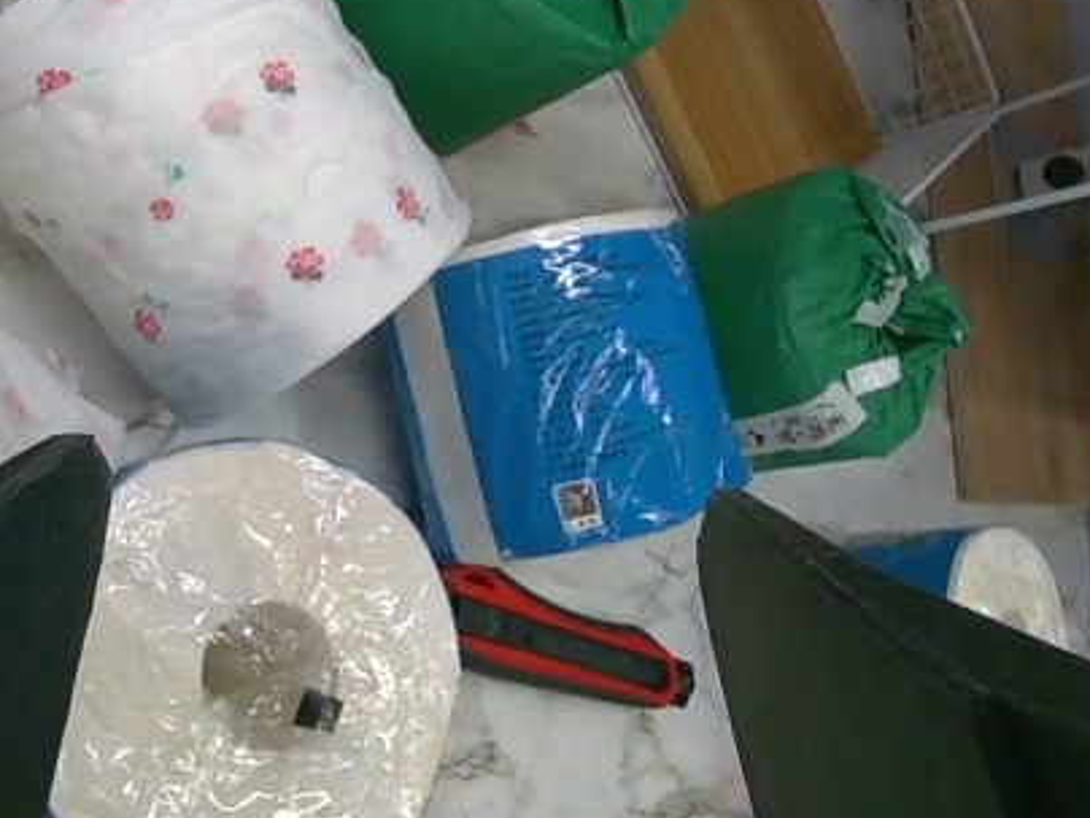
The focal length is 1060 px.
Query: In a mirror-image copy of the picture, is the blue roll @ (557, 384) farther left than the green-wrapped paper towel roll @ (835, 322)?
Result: no
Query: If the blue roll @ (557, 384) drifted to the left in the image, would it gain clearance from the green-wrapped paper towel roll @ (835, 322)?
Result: yes
